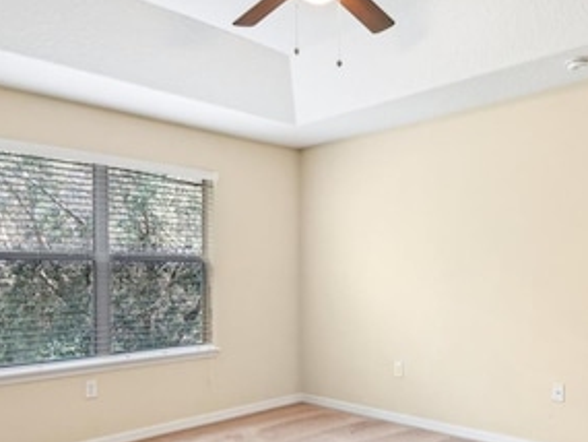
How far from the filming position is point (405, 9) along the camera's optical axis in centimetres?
358

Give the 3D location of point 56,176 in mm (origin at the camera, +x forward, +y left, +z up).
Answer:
(4108, 1616, 283)

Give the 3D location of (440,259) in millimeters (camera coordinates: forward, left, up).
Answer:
(4419, -1138, -307)

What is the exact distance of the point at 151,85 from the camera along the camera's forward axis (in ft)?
12.6

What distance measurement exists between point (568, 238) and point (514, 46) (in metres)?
1.27

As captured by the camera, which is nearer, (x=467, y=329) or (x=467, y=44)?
(x=467, y=44)

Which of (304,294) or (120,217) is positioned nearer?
(120,217)

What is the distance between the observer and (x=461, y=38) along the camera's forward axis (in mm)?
3551

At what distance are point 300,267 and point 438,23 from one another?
2.65 m

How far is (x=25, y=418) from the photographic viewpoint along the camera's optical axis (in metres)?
3.74

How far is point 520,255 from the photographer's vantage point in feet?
13.0

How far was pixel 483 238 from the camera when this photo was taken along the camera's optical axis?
4168 millimetres

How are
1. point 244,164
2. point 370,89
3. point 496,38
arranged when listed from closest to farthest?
1. point 496,38
2. point 370,89
3. point 244,164

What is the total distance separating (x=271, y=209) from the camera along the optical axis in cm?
536

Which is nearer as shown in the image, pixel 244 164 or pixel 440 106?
pixel 440 106

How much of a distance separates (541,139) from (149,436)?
11.6 feet

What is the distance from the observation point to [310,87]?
14.6ft

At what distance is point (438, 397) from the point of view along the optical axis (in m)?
4.33

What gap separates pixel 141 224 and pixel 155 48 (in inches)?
53.4

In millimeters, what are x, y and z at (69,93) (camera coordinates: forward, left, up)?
(4022, 1475, 815)

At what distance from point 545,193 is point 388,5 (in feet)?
5.19

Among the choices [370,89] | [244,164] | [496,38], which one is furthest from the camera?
[244,164]

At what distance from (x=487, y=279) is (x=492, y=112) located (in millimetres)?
1191
